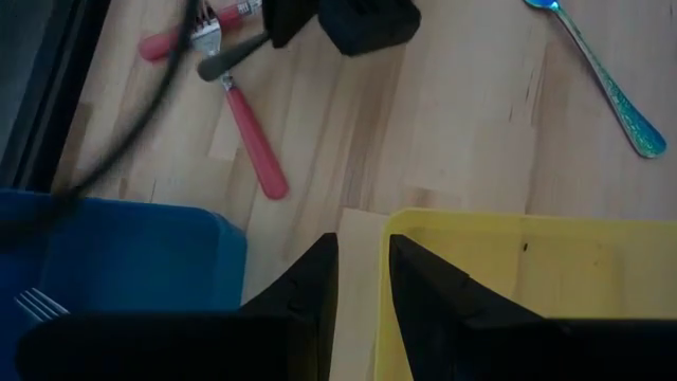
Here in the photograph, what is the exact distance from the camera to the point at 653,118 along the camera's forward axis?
25.8cm

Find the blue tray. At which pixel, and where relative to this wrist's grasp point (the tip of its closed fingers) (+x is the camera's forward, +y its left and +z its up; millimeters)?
(116, 249), offset (168, 193, -26)

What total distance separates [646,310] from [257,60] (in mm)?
352

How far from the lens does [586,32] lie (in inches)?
10.70

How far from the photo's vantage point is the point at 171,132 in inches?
11.40

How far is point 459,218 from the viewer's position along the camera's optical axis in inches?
10.19

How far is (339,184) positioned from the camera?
27.1cm

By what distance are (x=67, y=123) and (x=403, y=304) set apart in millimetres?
340

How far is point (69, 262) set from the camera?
278 mm

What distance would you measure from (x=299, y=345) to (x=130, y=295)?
0.290m

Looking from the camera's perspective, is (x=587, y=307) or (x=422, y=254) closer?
(x=422, y=254)

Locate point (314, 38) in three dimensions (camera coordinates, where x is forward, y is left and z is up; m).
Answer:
(0.291, 0.022, 0.132)

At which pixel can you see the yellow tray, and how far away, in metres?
(530, 264), 0.250 metres

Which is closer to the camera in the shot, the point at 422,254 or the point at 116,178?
the point at 422,254

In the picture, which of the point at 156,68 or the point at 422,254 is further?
the point at 156,68

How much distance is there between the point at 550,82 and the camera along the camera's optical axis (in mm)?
268

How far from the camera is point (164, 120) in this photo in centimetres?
29.2

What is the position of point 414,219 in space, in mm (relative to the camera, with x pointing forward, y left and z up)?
(261, -56, -20)

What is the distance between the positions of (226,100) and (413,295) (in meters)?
0.257
